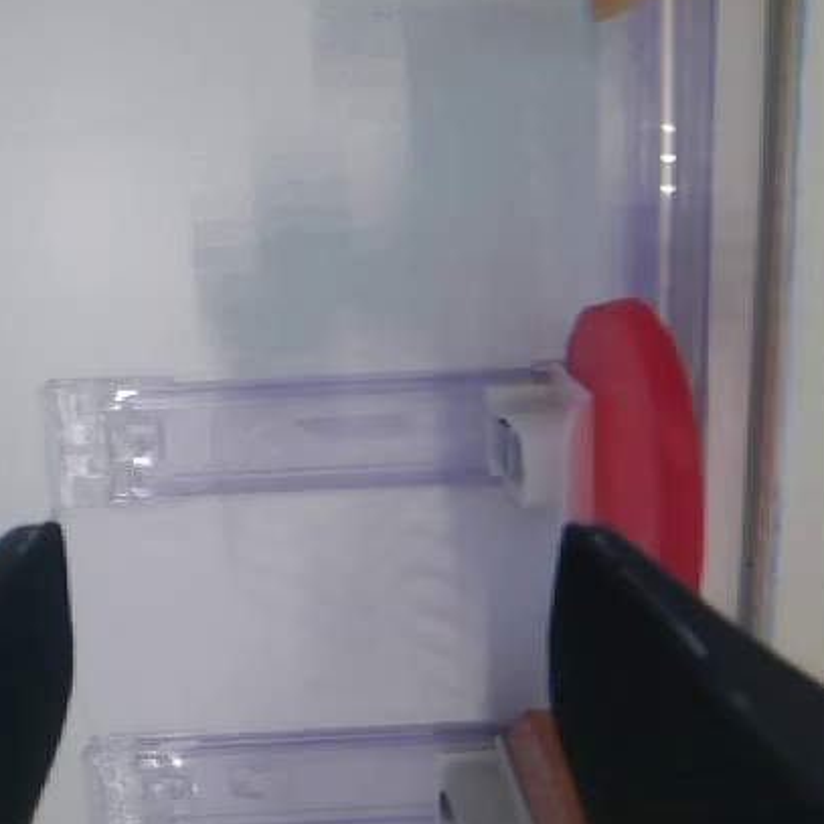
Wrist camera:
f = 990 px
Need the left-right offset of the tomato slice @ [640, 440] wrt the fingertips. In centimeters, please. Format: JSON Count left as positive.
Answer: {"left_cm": -7.3}
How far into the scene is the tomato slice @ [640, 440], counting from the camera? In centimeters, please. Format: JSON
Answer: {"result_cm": 21.6}
